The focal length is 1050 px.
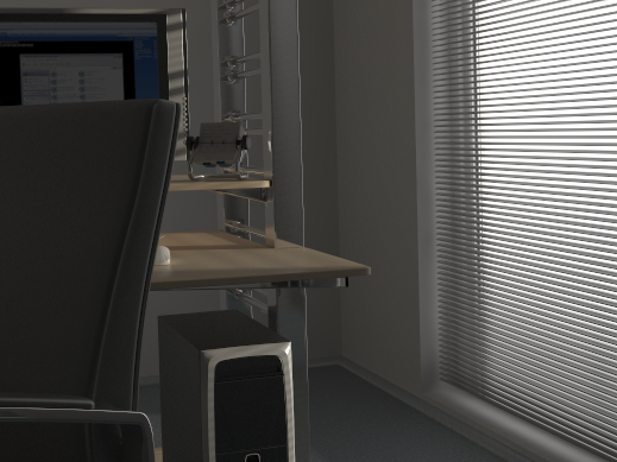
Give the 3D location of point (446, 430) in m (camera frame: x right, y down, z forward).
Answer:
(0.46, 0.66, 3.50)

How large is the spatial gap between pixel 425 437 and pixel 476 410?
8.8 inches

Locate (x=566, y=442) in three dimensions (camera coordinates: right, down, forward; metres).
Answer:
(0.77, 0.63, 3.16)

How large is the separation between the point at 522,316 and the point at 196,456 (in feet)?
4.32

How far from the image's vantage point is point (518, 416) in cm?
326

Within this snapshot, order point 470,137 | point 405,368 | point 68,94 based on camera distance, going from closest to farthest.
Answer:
point 68,94, point 470,137, point 405,368

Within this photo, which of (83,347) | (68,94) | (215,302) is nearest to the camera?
(83,347)

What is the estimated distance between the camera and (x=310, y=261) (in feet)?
7.13

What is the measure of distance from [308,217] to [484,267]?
1199 millimetres

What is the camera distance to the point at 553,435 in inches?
127

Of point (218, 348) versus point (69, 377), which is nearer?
point (69, 377)

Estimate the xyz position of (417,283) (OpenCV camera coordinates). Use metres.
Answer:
(0.39, 0.19, 3.76)

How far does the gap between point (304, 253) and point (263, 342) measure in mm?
224

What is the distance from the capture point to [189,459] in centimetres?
231

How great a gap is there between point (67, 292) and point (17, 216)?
0.51ft

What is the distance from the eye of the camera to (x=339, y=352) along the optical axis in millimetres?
4543

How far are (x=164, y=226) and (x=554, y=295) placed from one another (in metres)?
1.78

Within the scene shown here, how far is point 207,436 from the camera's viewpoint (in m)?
2.17

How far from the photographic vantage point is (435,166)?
3702mm

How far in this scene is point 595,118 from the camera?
2984 millimetres

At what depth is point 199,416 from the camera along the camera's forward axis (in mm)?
2200

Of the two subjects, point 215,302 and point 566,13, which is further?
point 215,302

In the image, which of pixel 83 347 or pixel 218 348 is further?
pixel 218 348
